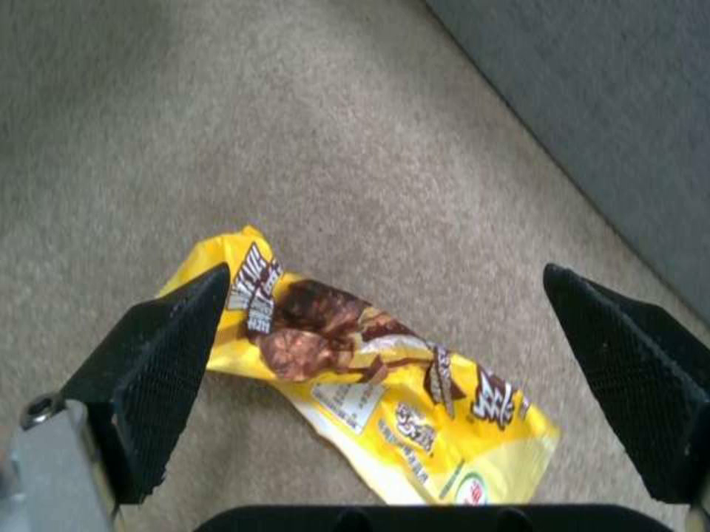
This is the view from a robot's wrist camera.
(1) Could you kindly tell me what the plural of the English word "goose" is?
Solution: Geese
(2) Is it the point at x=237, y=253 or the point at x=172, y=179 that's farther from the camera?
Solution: the point at x=172, y=179
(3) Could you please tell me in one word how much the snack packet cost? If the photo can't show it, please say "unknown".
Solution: Unknown
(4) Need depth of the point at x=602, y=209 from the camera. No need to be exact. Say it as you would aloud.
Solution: three hundred nineteen millimetres
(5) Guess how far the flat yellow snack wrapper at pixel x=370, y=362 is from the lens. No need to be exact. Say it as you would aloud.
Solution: one hundred eighty-one millimetres
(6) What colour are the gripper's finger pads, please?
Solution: Black
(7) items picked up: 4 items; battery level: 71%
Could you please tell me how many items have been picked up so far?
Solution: So far, 4 items have been picked up.
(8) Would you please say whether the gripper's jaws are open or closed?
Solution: The gripper's jaws are open.
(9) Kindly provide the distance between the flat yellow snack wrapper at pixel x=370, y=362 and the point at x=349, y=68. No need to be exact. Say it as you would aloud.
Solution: one hundred ninety-nine millimetres
